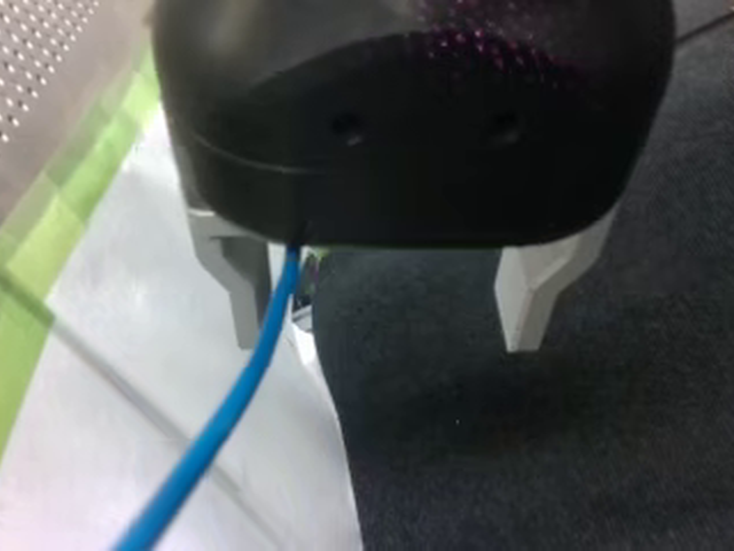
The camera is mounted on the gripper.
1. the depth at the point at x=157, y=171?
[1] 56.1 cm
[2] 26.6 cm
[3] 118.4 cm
[1]
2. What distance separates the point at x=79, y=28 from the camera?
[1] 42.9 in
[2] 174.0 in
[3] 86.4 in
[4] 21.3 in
[4]
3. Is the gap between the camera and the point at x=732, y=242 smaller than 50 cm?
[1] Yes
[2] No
[2]
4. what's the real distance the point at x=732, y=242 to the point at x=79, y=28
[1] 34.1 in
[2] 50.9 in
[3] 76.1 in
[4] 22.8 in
[4]
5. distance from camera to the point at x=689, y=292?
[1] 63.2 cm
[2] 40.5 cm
[1]
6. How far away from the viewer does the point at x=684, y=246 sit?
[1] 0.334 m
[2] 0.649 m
[2]
